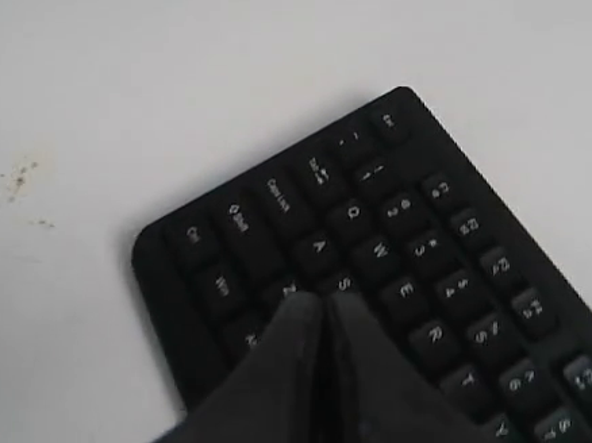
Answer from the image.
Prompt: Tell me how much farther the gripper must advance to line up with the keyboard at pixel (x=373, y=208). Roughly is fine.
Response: 147 millimetres

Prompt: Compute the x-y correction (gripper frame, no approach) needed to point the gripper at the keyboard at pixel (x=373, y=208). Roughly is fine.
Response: Right: 24 millimetres and down: 27 millimetres

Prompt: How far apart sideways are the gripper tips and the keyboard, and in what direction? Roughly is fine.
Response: Right: 24 millimetres

